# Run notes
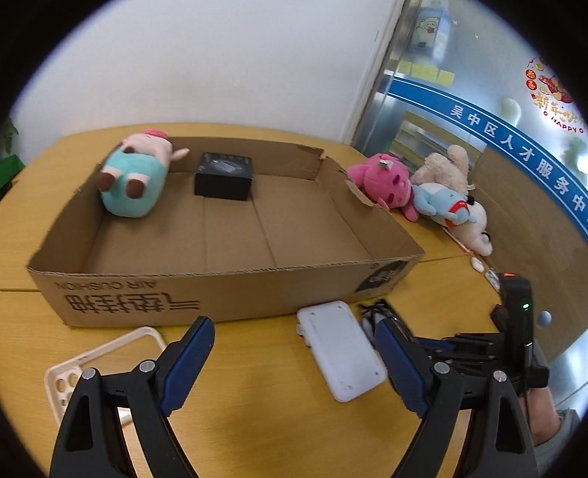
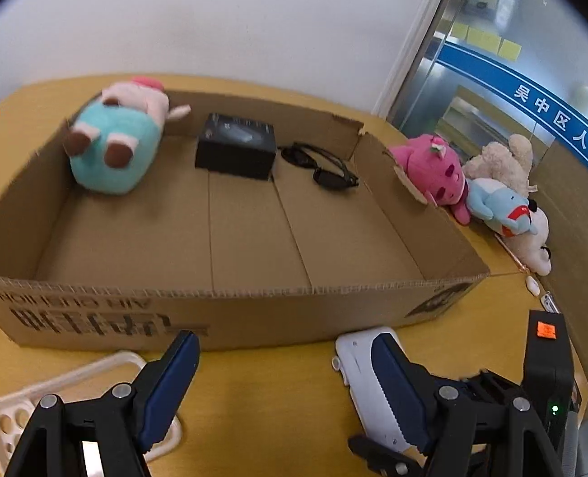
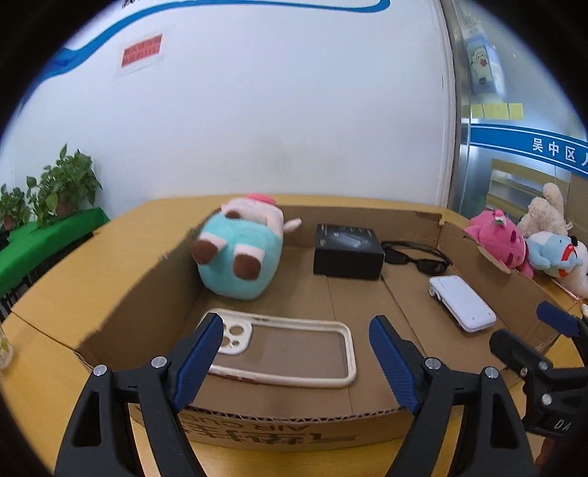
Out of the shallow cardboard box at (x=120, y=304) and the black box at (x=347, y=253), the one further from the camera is the black box.
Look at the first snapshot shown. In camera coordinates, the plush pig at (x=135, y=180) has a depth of 21.6 centimeters.
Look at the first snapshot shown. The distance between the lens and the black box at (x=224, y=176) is 35.2 centimeters.
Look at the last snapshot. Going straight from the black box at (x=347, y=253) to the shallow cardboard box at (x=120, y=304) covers 26.9 centimeters.
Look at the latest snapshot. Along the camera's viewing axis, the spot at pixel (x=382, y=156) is 81.5 centimeters out.
